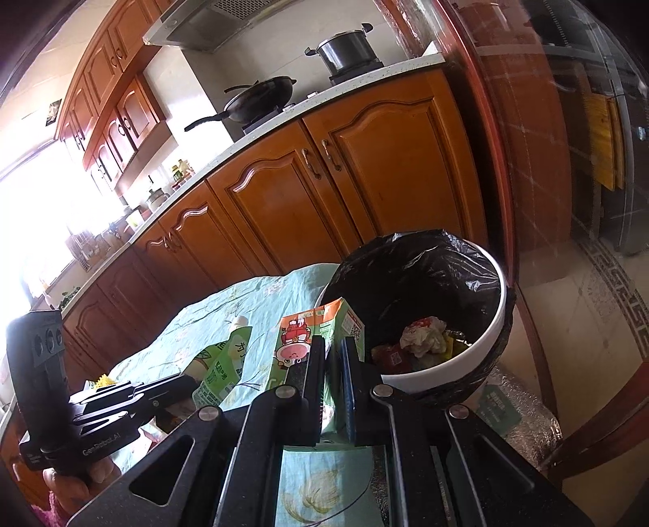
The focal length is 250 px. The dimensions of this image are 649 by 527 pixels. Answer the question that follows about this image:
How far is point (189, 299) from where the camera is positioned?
139.8cm

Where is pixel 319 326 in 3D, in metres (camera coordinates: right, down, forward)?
(-0.006, 0.027, 0.140)

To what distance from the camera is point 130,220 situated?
1336 millimetres

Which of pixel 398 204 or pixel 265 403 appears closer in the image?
pixel 265 403

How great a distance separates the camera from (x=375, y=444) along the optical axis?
0.07m

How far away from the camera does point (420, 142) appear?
0.62m

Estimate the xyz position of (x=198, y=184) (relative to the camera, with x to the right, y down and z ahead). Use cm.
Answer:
(-53.0, -38.1, 86.1)

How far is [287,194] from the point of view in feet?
2.72

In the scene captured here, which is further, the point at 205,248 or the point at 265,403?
the point at 205,248

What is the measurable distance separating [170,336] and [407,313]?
1.747 ft

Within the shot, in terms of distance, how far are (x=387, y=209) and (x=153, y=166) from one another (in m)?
1.81

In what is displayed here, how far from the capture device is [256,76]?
973mm

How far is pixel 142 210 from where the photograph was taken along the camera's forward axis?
1.51 metres

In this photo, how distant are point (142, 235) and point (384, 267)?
1.45 metres

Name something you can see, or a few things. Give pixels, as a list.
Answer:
- green milk carton (320, 328)

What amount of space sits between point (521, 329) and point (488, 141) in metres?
0.59

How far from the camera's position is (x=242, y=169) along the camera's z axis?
2.599 ft
